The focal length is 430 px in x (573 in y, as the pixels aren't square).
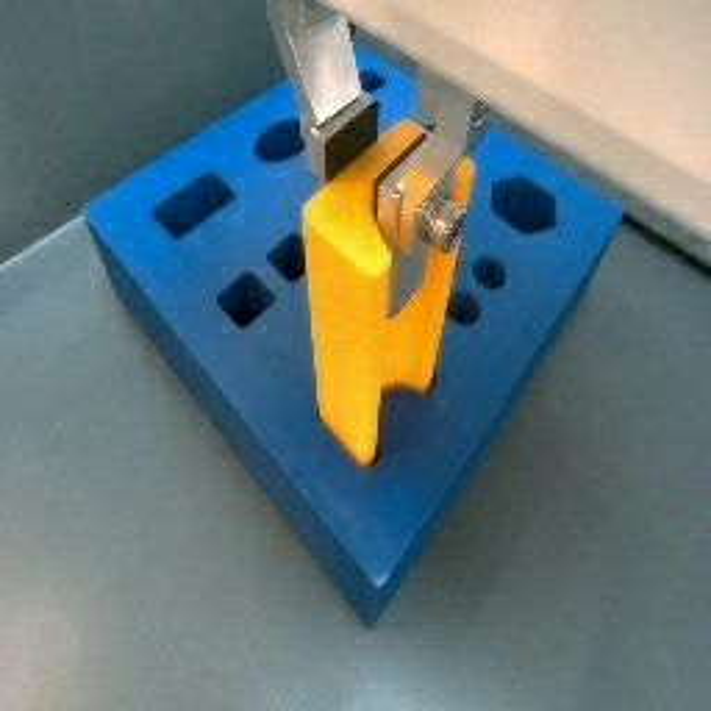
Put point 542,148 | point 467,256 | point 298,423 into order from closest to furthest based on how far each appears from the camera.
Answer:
1. point 298,423
2. point 467,256
3. point 542,148

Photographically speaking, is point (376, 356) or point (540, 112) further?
point (376, 356)

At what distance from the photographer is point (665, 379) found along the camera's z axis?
0.865 feet

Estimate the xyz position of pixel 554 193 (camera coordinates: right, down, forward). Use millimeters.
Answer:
(127, -75, 265)

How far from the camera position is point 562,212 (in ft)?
0.842

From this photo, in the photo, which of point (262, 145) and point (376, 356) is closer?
point (376, 356)

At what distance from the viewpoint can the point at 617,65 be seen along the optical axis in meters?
0.060

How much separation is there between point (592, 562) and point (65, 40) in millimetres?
387

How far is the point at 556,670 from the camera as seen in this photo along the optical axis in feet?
0.615

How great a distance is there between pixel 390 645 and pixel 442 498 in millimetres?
58

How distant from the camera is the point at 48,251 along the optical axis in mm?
303

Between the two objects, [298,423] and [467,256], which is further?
[467,256]

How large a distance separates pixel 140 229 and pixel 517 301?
8.11 inches

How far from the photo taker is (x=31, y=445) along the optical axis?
0.232 m

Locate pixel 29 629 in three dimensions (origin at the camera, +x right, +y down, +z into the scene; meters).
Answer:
(-0.141, 0.091, 0.190)

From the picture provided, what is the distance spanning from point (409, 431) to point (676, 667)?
14.2cm

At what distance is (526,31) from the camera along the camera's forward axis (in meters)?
0.066

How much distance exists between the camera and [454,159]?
0.101 meters

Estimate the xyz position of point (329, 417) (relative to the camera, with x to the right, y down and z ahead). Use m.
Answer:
(-0.008, 0.019, 0.179)

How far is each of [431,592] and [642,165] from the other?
174 mm

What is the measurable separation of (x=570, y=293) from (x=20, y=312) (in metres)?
0.331

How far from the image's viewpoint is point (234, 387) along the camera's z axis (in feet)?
0.633

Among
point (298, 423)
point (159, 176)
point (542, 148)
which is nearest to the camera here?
point (298, 423)
